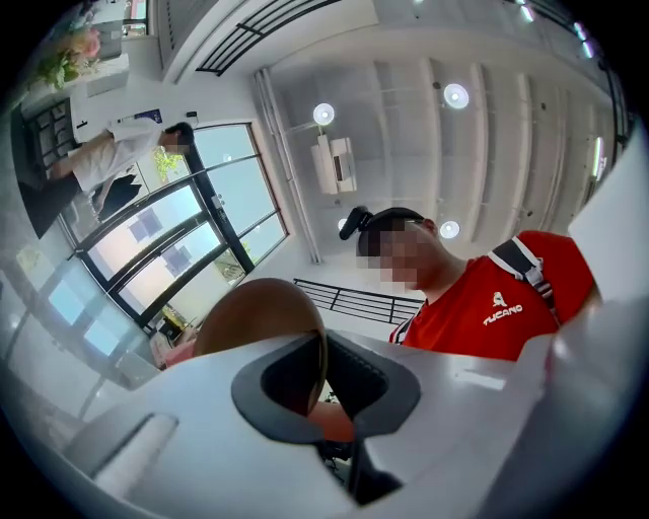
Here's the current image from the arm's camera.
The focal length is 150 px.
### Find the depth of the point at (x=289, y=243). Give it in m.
4.88 meters

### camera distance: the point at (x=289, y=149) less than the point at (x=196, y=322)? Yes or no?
no

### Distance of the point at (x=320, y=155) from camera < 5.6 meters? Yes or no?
yes

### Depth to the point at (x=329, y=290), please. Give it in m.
4.56 meters

